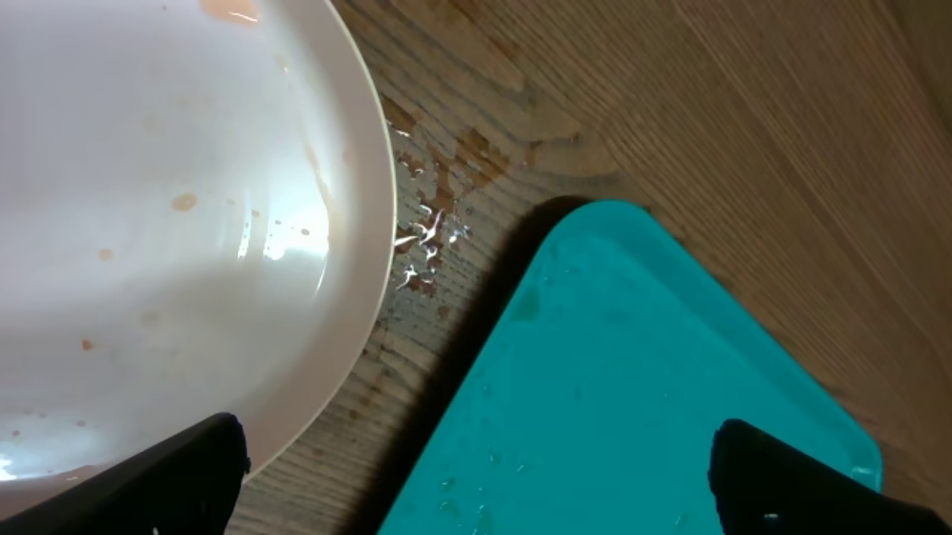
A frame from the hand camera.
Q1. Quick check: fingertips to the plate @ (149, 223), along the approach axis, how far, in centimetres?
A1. 6.6 centimetres

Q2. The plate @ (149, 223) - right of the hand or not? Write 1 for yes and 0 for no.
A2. 0

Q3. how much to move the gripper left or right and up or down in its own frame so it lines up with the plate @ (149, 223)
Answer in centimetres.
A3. left by 10.0 centimetres / up by 2.0 centimetres

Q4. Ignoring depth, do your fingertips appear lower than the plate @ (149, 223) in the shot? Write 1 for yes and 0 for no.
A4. 1

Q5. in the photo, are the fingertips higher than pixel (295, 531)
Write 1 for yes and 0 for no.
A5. 1

